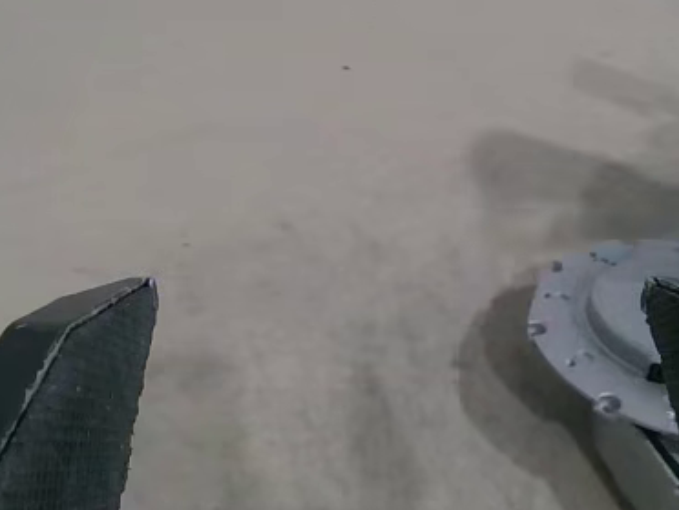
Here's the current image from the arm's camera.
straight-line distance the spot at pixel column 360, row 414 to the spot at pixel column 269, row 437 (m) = 0.029
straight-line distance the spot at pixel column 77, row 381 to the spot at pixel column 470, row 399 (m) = 0.167
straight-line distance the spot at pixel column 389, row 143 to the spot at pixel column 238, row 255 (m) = 0.104
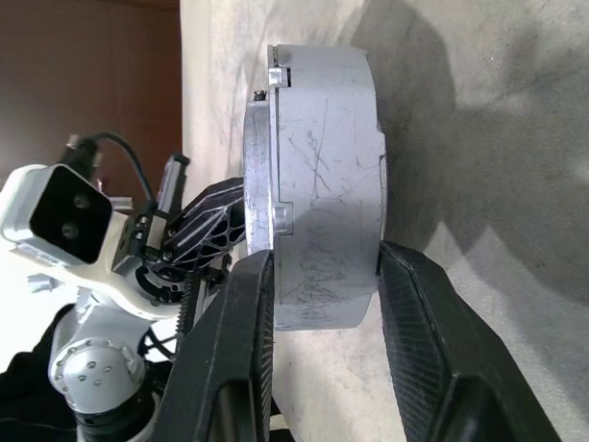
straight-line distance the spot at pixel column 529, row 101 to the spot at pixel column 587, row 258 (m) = 0.038
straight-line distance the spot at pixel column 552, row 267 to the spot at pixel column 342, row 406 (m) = 0.131
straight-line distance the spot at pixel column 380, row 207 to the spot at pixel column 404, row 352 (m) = 0.034
